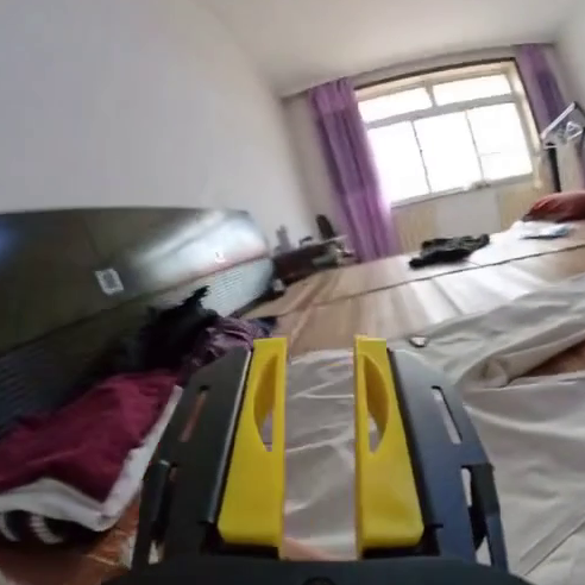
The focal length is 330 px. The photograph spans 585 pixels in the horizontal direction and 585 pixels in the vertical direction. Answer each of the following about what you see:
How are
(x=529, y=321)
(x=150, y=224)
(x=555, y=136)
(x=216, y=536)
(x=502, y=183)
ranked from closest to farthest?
(x=216, y=536) → (x=529, y=321) → (x=150, y=224) → (x=555, y=136) → (x=502, y=183)

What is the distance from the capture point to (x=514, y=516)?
0.199m

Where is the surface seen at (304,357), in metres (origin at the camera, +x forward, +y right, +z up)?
(0.663, 0.024, -0.129)

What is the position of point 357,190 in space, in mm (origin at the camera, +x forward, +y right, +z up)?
(3979, 770, 1252)

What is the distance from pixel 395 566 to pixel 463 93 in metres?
5.065

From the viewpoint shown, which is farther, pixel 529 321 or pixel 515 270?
pixel 515 270

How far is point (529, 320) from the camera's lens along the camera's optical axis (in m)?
0.544

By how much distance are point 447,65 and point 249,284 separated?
3.987m

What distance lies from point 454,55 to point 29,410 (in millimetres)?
5195

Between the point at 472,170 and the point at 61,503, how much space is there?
4.757m

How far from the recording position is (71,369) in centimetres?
86.2

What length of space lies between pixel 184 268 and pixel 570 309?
1.481 metres

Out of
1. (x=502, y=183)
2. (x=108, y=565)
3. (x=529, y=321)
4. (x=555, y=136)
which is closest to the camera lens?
(x=108, y=565)

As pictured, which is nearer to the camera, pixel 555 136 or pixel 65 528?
pixel 65 528

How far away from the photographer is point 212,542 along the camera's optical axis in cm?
5.6

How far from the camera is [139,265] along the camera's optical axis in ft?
4.218

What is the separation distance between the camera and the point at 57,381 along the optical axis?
807 mm

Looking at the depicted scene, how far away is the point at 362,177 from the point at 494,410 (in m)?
3.958

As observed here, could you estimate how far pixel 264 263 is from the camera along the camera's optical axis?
2.393m

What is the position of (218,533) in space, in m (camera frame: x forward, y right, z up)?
(0.058, -0.017, -0.050)

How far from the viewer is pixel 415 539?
0.053m

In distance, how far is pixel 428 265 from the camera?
1400mm

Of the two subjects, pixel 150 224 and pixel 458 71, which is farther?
pixel 458 71
